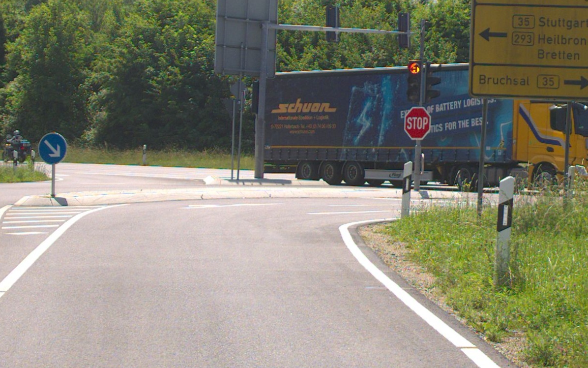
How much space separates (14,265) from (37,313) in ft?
13.7

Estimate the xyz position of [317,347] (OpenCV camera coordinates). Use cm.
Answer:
(15, 106, 1105)

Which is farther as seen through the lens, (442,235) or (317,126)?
(317,126)

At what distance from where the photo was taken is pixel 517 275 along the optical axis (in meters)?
14.7

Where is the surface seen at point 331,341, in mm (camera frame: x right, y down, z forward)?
(252, 1060, 11469)

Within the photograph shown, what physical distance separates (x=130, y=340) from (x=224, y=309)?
2009 millimetres

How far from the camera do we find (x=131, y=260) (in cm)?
1770

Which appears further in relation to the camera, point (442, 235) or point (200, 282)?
point (442, 235)

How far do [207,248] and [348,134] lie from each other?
40280 mm

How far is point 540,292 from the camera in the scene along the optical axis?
14188mm

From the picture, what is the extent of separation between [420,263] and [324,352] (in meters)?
7.96

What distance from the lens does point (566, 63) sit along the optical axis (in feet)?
84.2

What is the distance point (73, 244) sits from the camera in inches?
772

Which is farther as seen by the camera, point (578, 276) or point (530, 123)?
point (530, 123)

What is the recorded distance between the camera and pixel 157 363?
10227mm

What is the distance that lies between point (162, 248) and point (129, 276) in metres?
3.43

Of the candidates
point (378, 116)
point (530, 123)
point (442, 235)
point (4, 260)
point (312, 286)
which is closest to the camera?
point (312, 286)

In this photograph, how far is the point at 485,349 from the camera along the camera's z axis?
36.1ft

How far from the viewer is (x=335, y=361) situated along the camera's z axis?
10389 millimetres

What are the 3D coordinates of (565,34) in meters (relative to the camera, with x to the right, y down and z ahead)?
(4.16, -2.27, 25.68)

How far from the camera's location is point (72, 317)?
1252 cm

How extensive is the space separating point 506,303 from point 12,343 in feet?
14.9

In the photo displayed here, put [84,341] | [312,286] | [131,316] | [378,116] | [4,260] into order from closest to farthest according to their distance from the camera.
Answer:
1. [84,341]
2. [131,316]
3. [312,286]
4. [4,260]
5. [378,116]
